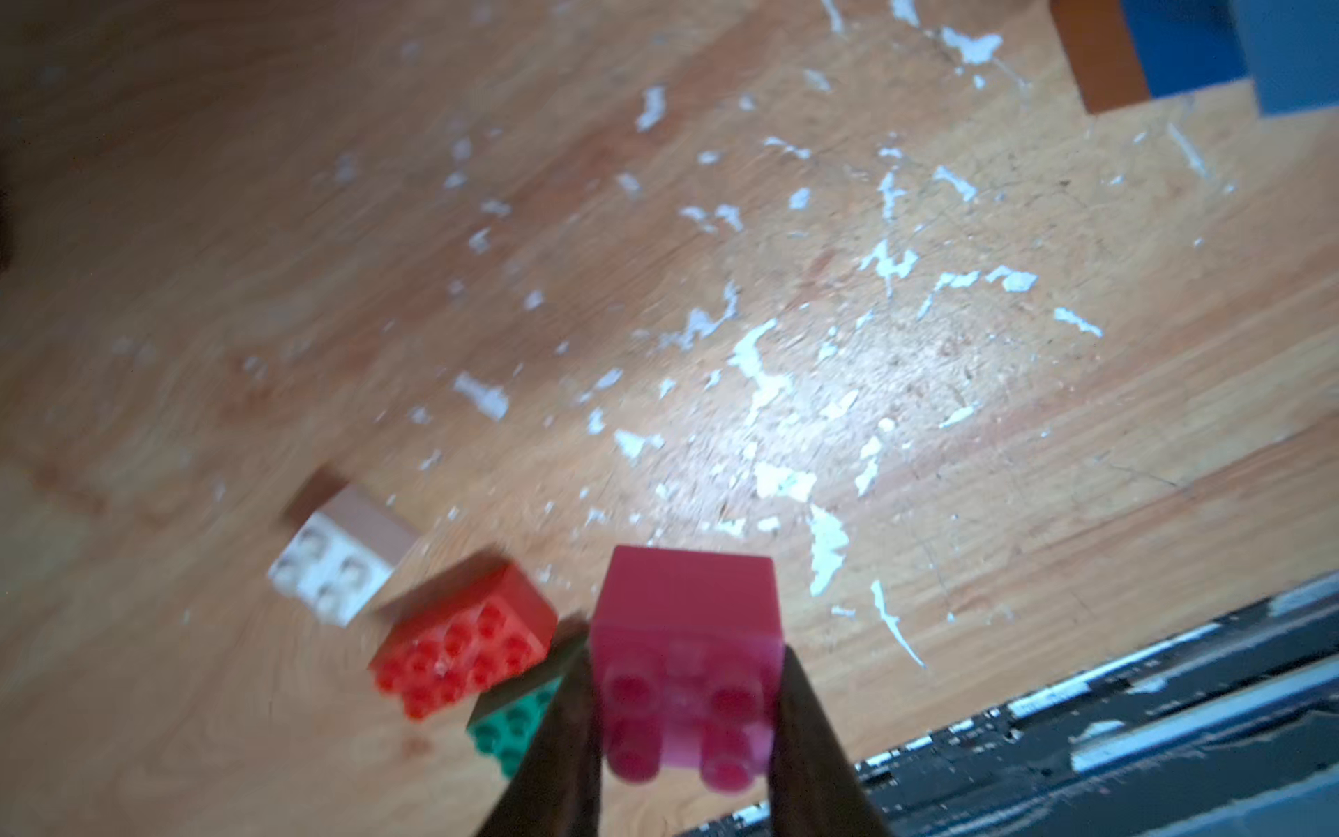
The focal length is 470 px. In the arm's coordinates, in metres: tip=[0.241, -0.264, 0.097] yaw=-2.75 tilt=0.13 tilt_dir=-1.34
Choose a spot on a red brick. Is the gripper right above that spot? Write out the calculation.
Red brick: pixel (464, 643)
Where the gripper would land: (677, 669)
Error right in the picture ≈ -0.078 m
Error up in the picture ≈ -0.054 m (as if seen from straight overhead; perspective puts the point's pixel above the landing spot)
Picture right, in the arm's axes = (cos(yaw), sin(yaw)) = (cos(-2.75), sin(-2.75)) = (-0.924, -0.382)
Picture up, in the arm's axes = (-sin(yaw), cos(yaw)) = (0.382, -0.924)
Move = error right * picture right + error up * picture up = -0.078 * (-0.924, -0.382) + (-0.054) * (0.382, -0.924) = (0.051, 0.080) m
New position = tip + move = (0.241, -0.264) + (0.051, 0.080) = (0.292, -0.184) m
Length of the move = sqrt(0.051^2 + 0.080^2) = 0.095 m
Lined up (within 0.02 m)? 0.095 >= 0.02, so no
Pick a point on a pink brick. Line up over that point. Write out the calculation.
Pink brick: pixel (685, 653)
Where the gripper would land: (677, 669)
Error right in the picture ≈ 0.002 m
Error up in the picture ≈ 0.014 m
Picture right, in the arm's axes = (cos(yaw), sin(yaw)) = (cos(-2.75), sin(-2.75)) = (-0.924, -0.382)
Picture up, in the arm's axes = (-sin(yaw), cos(yaw)) = (0.382, -0.924)
Move = error right * picture right + error up * picture up = 0.002 * (-0.924, -0.382) + 0.014 * (0.382, -0.924) = (0.004, -0.014) m
New position = tip + move = (0.241, -0.264) + (0.004, -0.014) = (0.245, -0.278) m
Length of the move = sqrt(0.004^2 + (-0.014)^2) = 0.015 m
Already lined up (within 0.02 m)? 0.015 < 0.02, so yes
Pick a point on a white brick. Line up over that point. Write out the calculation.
White brick: pixel (332, 564)
Where the gripper would land: (677, 669)
Error right in the picture ≈ -0.118 m
Error up in the picture ≈ -0.022 m (as if seen from straight overhead; perspective puts the point's pixel above the landing spot)
Picture right, in the arm's axes = (cos(yaw), sin(yaw)) = (cos(-2.75), sin(-2.75)) = (-0.924, -0.382)
Picture up, in the arm's axes = (-sin(yaw), cos(yaw)) = (0.382, -0.924)
Move = error right * picture right + error up * picture up = -0.118 * (-0.924, -0.382) + (-0.022) * (0.382, -0.924) = (0.101, 0.065) m
New position = tip + move = (0.241, -0.264) + (0.101, 0.065) = (0.342, -0.199) m
Length of the move = sqrt(0.101^2 + 0.065^2) = 0.120 m
Already lined up (within 0.02 m)? 0.120 >= 0.02, so no
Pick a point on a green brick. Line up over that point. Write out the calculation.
Green brick: pixel (514, 722)
Where the gripper would land: (677, 669)
Error right in the picture ≈ -0.064 m
Error up in the picture ≈ -0.096 m
Picture right, in the arm's axes = (cos(yaw), sin(yaw)) = (cos(-2.75), sin(-2.75)) = (-0.924, -0.382)
Picture up, in the arm's axes = (-sin(yaw), cos(yaw)) = (0.382, -0.924)
Move = error right * picture right + error up * picture up = -0.064 * (-0.924, -0.382) + (-0.096) * (0.382, -0.924) = (0.022, 0.113) m
New position = tip + move = (0.241, -0.264) + (0.022, 0.113) = (0.263, -0.151) m
Length of the move = sqrt(0.022^2 + 0.113^2) = 0.115 m
Already lined up (within 0.02 m)? 0.115 >= 0.02, so no
